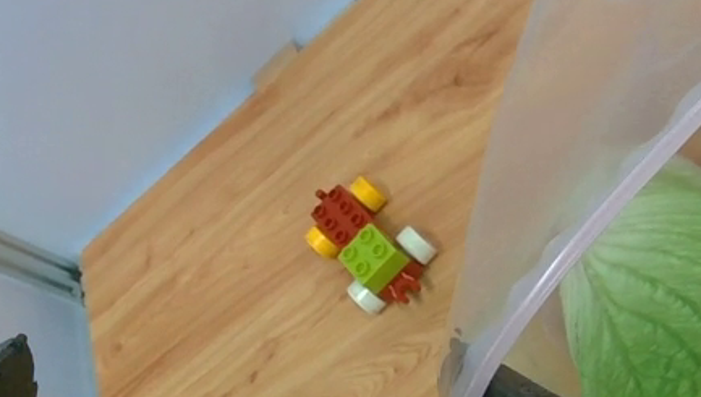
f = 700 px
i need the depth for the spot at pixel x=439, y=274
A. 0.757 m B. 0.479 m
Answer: B
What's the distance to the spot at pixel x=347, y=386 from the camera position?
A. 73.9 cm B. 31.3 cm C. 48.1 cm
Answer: C
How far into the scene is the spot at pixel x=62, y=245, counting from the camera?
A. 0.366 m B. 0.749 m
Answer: B
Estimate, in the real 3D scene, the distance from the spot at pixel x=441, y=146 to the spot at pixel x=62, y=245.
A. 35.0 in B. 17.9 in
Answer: B
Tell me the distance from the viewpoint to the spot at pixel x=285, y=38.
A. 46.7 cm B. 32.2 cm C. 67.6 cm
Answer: C
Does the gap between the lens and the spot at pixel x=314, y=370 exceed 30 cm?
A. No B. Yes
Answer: B
